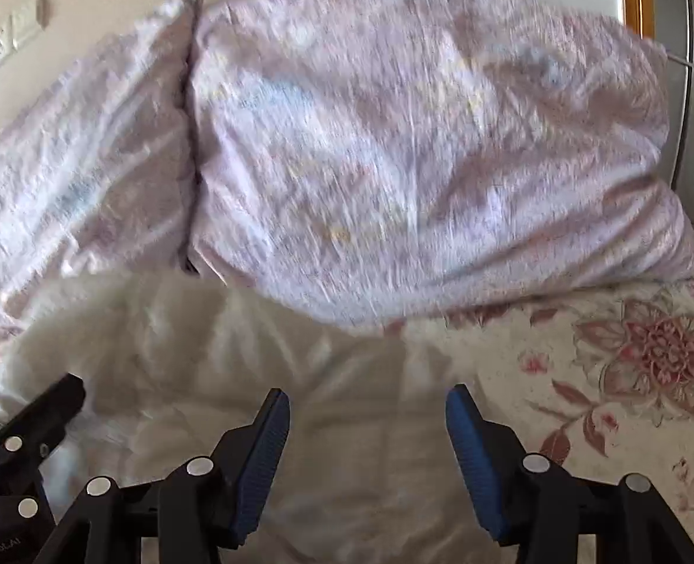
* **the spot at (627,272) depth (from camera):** 285 millimetres
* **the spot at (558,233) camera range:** 274 millimetres
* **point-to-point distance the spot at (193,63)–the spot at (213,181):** 141 millimetres
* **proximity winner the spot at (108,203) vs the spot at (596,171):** the spot at (596,171)
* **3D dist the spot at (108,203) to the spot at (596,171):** 476 millimetres
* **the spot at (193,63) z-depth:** 312 millimetres
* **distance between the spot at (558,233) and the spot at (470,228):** 81 millimetres
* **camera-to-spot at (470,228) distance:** 293 millimetres
